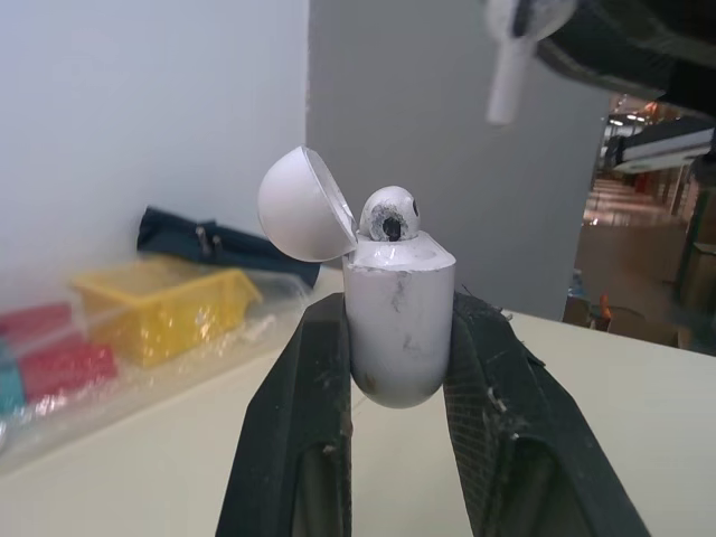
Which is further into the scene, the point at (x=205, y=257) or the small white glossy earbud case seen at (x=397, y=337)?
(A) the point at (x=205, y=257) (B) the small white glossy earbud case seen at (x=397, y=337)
(A) the point at (x=205, y=257)
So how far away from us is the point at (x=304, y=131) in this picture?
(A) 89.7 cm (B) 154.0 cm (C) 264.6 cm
(A) 89.7 cm
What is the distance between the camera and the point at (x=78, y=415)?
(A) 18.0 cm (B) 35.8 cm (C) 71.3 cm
(B) 35.8 cm
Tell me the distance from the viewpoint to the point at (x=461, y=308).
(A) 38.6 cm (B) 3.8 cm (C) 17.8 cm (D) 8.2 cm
(D) 8.2 cm
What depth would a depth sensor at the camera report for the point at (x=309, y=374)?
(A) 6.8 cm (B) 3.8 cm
(A) 6.8 cm
